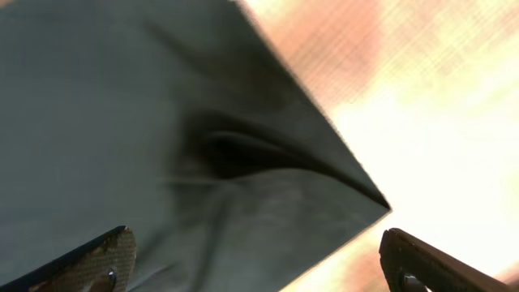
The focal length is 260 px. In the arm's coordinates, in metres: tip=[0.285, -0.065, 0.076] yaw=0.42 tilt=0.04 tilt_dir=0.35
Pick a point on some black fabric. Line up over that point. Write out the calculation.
Black fabric: at (152, 98)
Spot straight below the gripper: (252, 143)
Gap right in the image ≈ -0.061 m
Gap up in the image ≈ 0.030 m
Image right, in the arm's axes = (cos(yaw), sin(yaw)) = (cos(0.42), sin(0.42)) = (0.913, 0.408)
Image up, in the arm's axes = (-sin(yaw), cos(yaw)) = (-0.408, 0.913)
Move = gap right · image right + gap up · image up = -0.061 · (0.913, 0.408) + 0.030 · (-0.408, 0.913) = (-0.068, 0.003) m
Target = tip + move = (0.285, -0.065) + (-0.068, 0.003) = (0.217, -0.062) m
Distance to move = √((-0.068)² + 0.003²) = 0.068 m
Already lined up (within 0.02 m)? 0.068 ≥ 0.02, so no
